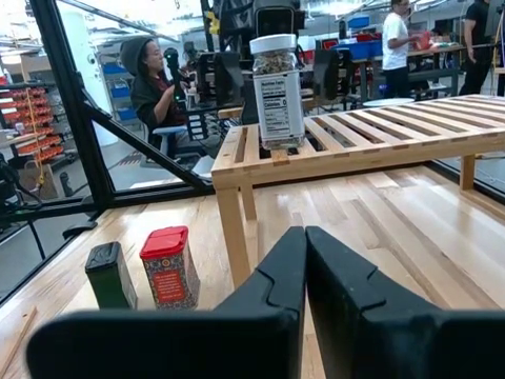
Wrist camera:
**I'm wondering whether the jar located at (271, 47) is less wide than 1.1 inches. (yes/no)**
No

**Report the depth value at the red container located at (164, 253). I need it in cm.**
The red container located at (164, 253) sits about 36.5 centimetres away.

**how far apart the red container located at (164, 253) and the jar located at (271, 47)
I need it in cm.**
Looks like 23.8 centimetres.

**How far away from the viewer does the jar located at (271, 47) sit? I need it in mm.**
That's 336 millimetres.

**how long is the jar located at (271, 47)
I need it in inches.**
Looks like 4.4 inches.

